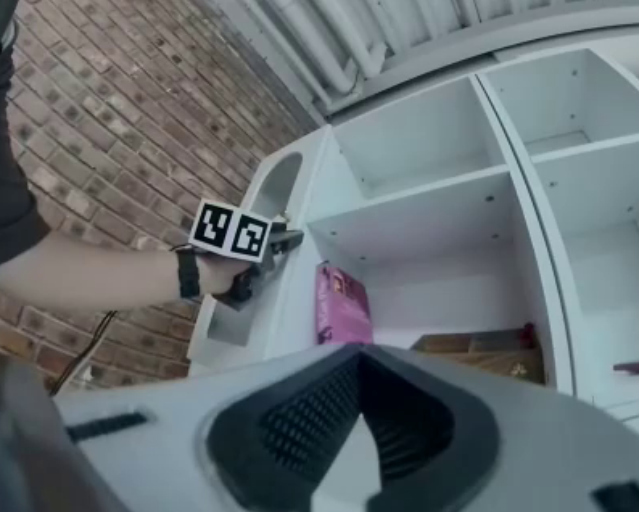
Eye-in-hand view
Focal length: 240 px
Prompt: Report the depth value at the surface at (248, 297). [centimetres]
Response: 39.8 cm.

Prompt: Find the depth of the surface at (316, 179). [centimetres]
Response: 54.8 cm.

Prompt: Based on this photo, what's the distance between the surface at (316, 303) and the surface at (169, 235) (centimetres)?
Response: 48.8 cm.

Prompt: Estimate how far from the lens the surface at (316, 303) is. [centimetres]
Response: 48.7 cm.

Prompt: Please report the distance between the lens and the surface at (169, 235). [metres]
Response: 0.676 m.

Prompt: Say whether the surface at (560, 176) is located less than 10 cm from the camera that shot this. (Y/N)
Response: N.

